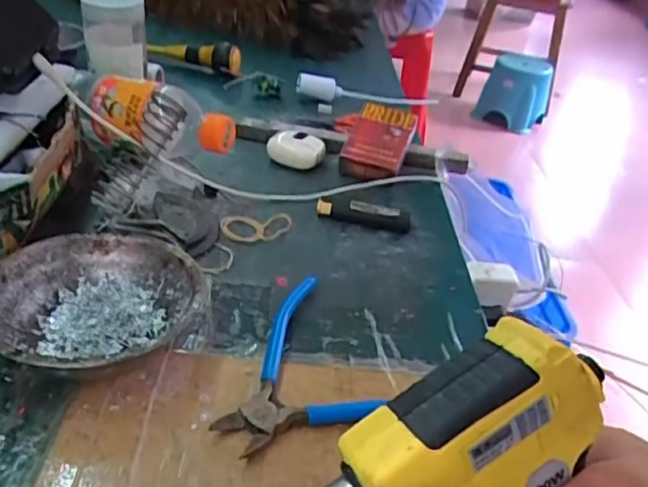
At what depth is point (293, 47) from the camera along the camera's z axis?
885 millimetres

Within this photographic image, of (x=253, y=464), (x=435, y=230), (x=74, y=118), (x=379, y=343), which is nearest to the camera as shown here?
(x=253, y=464)

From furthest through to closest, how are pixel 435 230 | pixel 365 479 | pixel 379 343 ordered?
1. pixel 435 230
2. pixel 379 343
3. pixel 365 479

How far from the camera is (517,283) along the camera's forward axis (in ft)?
1.889

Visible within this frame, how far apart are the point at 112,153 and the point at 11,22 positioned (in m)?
0.132

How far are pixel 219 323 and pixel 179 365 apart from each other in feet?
0.148

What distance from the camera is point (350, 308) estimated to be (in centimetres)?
42.9

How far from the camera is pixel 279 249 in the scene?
471 millimetres

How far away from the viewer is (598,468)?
0.220 m

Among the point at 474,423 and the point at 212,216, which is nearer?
the point at 474,423

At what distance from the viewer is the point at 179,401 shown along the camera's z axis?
1.116 feet

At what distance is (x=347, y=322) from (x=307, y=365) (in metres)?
0.053

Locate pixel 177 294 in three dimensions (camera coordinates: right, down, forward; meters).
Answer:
(-0.094, 0.033, 0.382)

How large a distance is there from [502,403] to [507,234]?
50.0 centimetres

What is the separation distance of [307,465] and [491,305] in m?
0.300

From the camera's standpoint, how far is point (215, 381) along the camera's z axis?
0.354 metres

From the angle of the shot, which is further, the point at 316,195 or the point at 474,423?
the point at 316,195

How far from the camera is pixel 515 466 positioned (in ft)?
0.668

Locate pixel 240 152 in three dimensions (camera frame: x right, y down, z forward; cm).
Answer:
(-8.6, -9.3, 61.2)

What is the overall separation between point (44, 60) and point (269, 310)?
24.6cm

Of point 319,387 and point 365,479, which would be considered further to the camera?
point 319,387

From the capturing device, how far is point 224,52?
0.733 m

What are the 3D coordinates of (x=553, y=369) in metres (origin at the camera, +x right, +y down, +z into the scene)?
(0.074, 0.041, 0.198)
